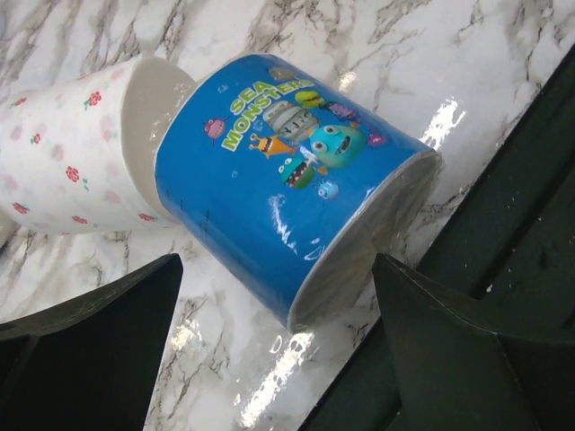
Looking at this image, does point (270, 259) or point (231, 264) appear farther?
point (231, 264)

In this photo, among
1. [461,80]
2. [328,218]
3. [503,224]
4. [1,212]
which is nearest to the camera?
[328,218]

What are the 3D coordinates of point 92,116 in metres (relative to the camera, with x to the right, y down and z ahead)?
(-0.109, -0.057, 0.192)

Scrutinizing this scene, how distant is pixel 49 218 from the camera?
0.753ft

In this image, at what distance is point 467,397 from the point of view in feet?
0.242

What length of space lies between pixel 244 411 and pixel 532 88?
0.276m

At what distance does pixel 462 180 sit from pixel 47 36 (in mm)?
469

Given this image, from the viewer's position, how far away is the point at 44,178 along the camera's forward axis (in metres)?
0.207

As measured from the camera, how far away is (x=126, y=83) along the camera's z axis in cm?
19.2

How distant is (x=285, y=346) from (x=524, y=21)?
0.260m

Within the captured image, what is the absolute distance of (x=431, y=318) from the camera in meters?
0.092

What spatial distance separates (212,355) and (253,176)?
0.163m

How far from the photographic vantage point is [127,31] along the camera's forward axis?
355mm

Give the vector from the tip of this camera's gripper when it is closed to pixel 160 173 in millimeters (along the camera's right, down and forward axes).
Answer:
(-57, -41, 24)

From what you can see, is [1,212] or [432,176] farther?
[1,212]

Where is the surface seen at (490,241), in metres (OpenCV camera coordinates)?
(0.118, 0.013, 0.205)

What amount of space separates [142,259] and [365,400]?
20.1 cm

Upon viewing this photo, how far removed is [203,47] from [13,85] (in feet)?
0.857

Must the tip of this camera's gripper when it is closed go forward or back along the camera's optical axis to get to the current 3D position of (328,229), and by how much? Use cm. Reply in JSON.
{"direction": "back", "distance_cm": 2.2}

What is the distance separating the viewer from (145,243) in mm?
292

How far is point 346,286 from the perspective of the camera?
16.0cm

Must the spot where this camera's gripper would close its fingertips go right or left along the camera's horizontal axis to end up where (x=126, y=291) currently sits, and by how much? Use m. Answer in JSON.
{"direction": "left", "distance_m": 0.042}

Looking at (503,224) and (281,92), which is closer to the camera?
(281,92)

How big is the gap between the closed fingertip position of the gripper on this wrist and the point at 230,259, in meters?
0.024

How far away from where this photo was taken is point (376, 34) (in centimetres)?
25.6

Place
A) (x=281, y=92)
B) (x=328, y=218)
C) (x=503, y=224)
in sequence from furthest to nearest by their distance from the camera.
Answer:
1. (x=503, y=224)
2. (x=281, y=92)
3. (x=328, y=218)

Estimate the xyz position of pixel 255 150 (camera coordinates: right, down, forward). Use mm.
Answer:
(-14, -29, 146)
